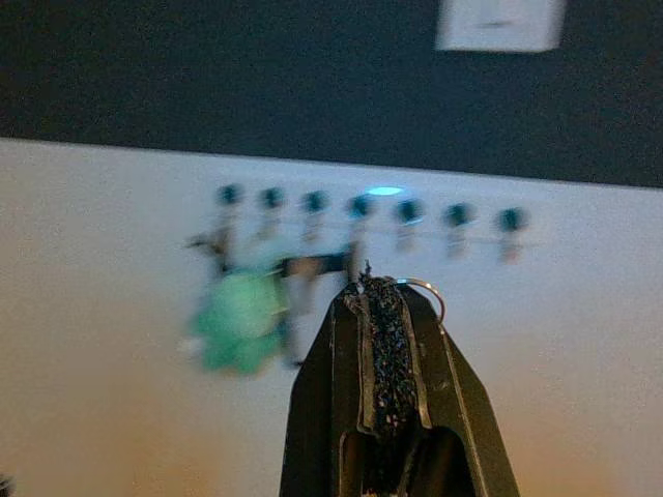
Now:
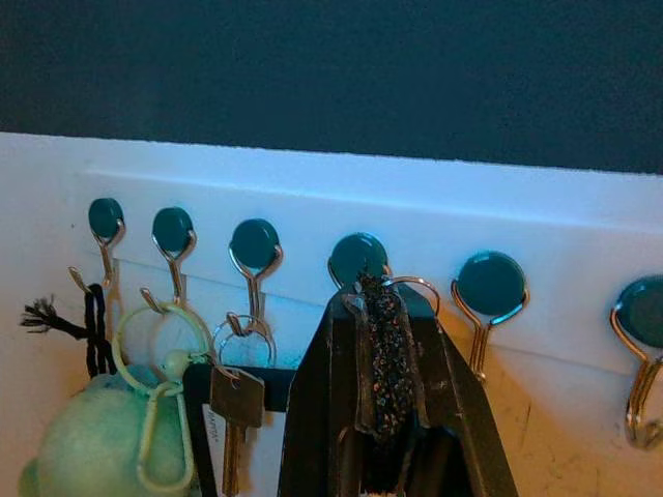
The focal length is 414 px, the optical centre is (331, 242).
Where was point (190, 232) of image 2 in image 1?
[283, 197]
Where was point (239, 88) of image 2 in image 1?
[310, 130]
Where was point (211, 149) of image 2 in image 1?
[295, 158]
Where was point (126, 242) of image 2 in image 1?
[240, 205]
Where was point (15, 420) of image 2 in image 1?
[140, 325]
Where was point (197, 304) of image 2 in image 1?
[283, 235]
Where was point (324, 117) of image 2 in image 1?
[353, 145]
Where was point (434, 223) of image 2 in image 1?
[401, 188]
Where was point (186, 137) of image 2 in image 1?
[280, 151]
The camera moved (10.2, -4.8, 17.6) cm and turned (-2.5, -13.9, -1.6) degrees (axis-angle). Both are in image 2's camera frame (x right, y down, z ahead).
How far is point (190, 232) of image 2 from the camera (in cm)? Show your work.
Same point in image 1: (283, 197)
Lens distortion: small
Corrected for the turn = (283, 197) rotated by (2.5, 13.9, 1.6) degrees = (386, 179)
Parallax in x = 386 - 190 = 196 px
Pixels from centre = 386 - 331 = 55 px
Depth = (focal length * move right - pixels from centre * move ahead) / parallax = (414 * 10.2 - 55 * 17.6) / 196 = (4222.8 - 968) / 196 = 3254.8 / 196 = 16.6 cm
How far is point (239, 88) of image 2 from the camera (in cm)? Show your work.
Same point in image 1: (310, 130)
Lens distortion: small
Corrected for the turn = (310, 130) rotated by (2.5, 13.9, 1.6) degrees = (415, 109)
Parallax in x = 415 - 239 = 176 px
Pixels from centre = 415 - 331 = 84 px
Depth = (focal length * move right - pixels from centre * move ahead) / parallax = (414 * 10.2 - 84 * 17.6) / 176 = (4222.8 - 1478.4) / 176 = 2744.4 / 176 = 15.6 cm
